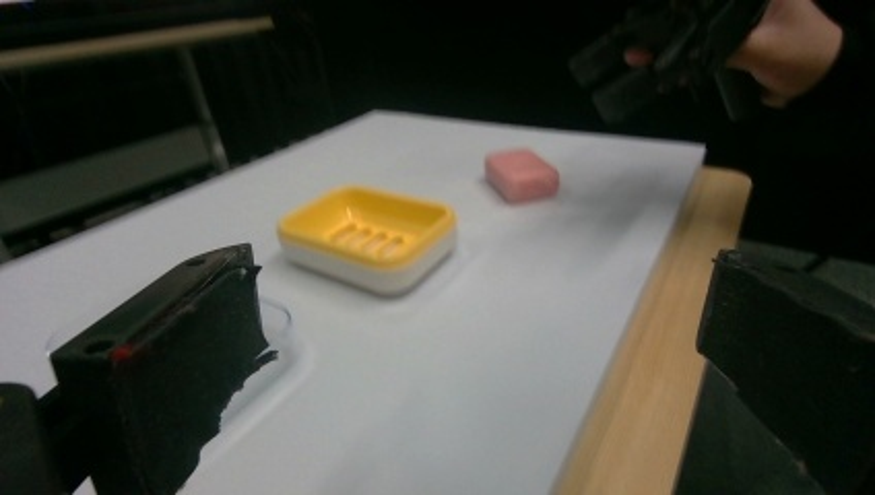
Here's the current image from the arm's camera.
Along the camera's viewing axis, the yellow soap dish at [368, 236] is 38.4 cm out.
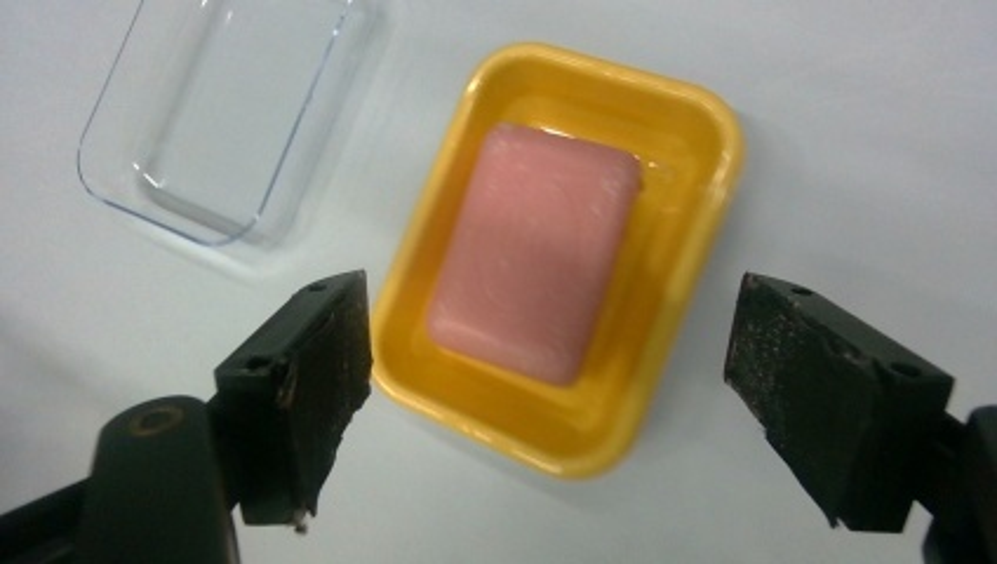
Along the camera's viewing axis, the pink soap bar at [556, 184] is 16.0 cm out.
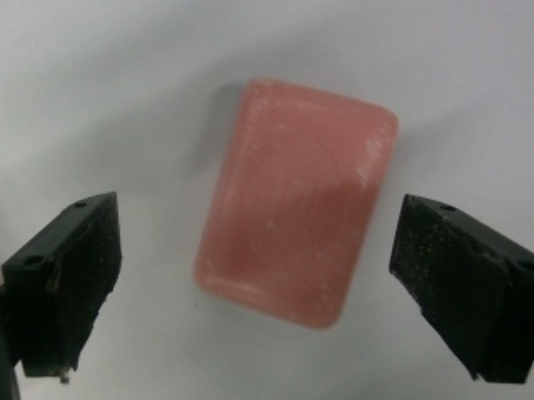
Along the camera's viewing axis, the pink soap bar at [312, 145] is 11.7 cm out.
